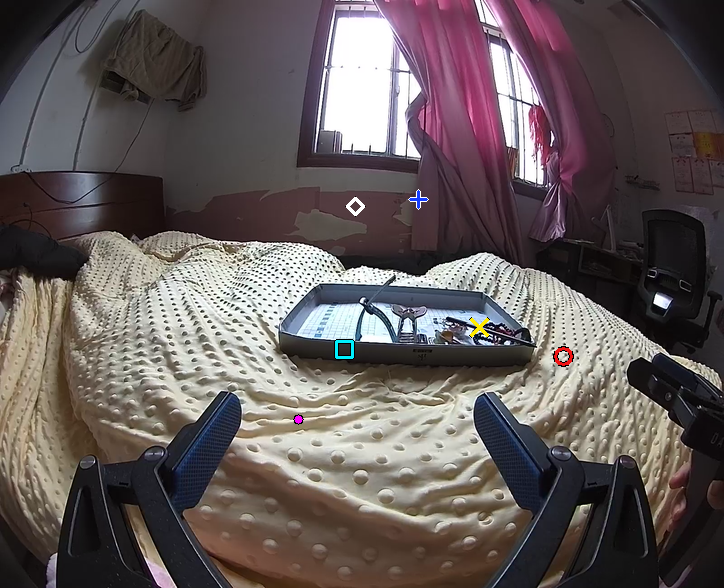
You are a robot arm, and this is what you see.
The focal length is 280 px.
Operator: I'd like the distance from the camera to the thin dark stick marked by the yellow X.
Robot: About 38.9 cm
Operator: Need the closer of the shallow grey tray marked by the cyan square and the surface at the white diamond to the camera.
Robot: The shallow grey tray marked by the cyan square
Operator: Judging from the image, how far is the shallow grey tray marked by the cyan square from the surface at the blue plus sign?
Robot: About 120.7 cm
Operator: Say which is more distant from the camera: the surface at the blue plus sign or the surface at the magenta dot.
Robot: The surface at the blue plus sign
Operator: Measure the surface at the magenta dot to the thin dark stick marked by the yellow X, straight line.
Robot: About 30.0 cm
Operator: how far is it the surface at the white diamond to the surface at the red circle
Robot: About 125.3 cm
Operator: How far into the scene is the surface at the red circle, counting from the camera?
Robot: About 32.6 cm
